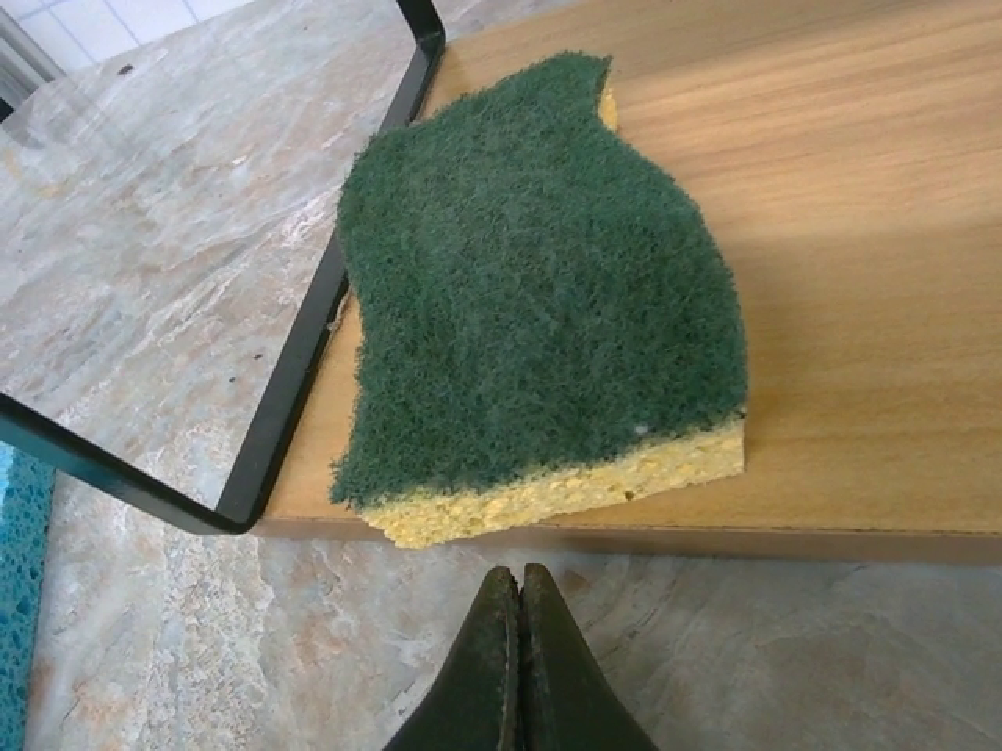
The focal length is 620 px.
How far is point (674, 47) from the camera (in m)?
0.177
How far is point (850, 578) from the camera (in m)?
0.095
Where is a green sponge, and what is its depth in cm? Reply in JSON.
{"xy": [540, 280], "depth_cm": 10.6}
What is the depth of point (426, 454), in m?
0.099
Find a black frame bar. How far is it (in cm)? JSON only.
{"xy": [28, 431], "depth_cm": 9.1}
